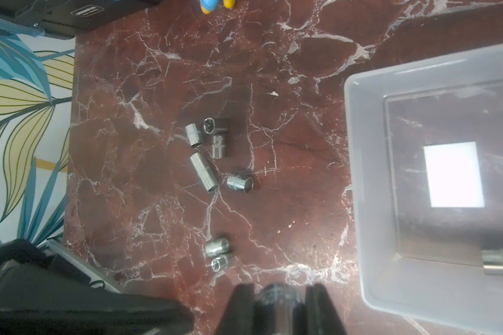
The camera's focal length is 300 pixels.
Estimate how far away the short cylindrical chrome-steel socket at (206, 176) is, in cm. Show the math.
Actual span ~ 4.9 cm
Opposite edges: (194, 154), (214, 190)
Apparent span = sqrt((214 - 194)**2 + (190 - 154)**2) = 41 px
Depth = focal length * actual span / apparent span = 300 * 4.9 / 41 = 35.9 cm
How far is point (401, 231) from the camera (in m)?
0.26
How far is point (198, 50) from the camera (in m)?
0.40
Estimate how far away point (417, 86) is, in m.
0.24
